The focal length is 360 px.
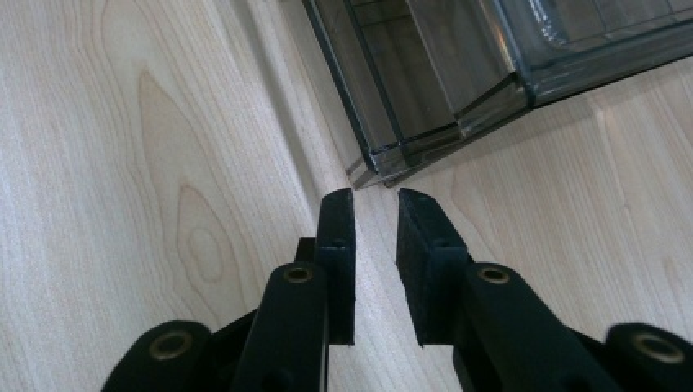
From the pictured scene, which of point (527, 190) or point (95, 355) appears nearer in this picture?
point (95, 355)

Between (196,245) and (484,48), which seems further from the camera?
(196,245)

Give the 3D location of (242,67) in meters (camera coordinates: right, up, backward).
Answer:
(-0.050, 0.062, -0.171)

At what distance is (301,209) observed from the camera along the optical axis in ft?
0.544

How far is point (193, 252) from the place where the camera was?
156mm

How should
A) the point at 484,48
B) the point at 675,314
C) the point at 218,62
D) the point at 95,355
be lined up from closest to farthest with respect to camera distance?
the point at 484,48, the point at 95,355, the point at 218,62, the point at 675,314

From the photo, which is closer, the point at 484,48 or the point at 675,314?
the point at 484,48

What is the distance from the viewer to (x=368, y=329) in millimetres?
163

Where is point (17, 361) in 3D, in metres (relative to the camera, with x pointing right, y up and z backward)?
(-0.129, -0.065, -0.140)

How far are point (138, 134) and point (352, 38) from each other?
105 mm

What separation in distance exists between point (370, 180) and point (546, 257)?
0.330ft

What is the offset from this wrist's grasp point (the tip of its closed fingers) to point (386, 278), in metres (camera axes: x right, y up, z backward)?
(0.010, -0.033, -0.055)

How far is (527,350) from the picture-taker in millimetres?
52

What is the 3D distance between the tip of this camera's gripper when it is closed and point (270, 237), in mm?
67

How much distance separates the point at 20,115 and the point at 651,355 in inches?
8.61

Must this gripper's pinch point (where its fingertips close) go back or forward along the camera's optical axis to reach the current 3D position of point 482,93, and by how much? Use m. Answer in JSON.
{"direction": "back", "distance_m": 0.027}

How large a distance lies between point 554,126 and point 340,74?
12.1 cm

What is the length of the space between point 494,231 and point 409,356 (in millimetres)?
75

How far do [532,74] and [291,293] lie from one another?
0.065 metres

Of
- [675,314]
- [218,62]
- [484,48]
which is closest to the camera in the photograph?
[484,48]

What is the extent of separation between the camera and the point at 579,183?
0.192 metres

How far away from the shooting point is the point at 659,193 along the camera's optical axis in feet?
0.653

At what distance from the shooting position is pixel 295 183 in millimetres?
167

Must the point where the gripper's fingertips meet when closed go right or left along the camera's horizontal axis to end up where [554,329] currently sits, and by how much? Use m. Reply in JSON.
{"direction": "right", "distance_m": 0.024}

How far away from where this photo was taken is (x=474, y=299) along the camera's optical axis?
6.4 cm

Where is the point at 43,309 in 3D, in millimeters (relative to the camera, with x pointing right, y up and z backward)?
(-123, -46, -143)

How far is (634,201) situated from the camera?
19.6 centimetres
